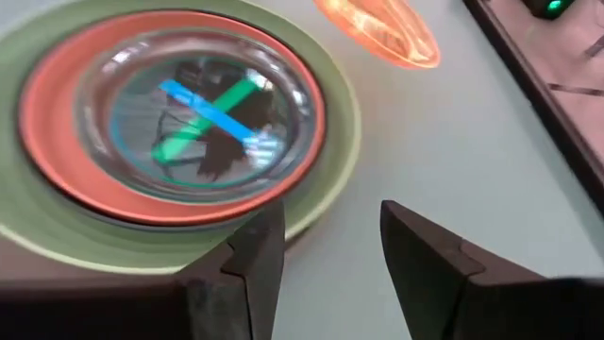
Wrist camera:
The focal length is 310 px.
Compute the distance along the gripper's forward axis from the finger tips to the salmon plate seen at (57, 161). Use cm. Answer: 6.0
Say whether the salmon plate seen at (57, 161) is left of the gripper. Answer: Yes.
